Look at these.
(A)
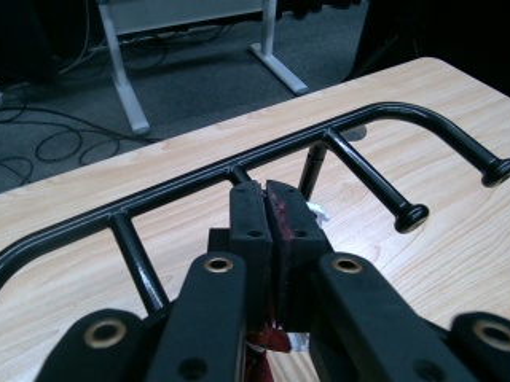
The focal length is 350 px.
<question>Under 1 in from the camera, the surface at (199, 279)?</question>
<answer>No</answer>
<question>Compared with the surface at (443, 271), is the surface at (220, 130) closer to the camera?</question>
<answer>No</answer>
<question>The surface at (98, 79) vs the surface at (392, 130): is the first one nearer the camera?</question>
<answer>No</answer>
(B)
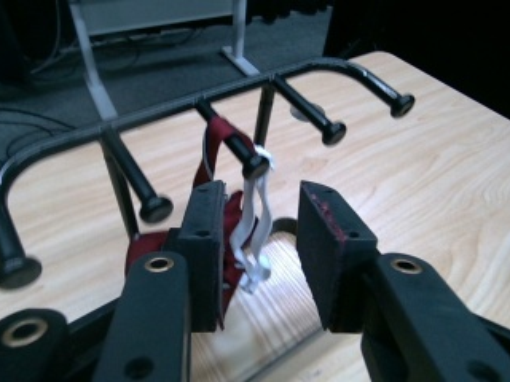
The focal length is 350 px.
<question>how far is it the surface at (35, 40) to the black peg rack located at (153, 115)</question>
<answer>Approx. 72.3 in</answer>
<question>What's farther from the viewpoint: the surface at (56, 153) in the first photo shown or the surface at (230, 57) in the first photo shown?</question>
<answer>The surface at (230, 57) in the first photo shown</answer>
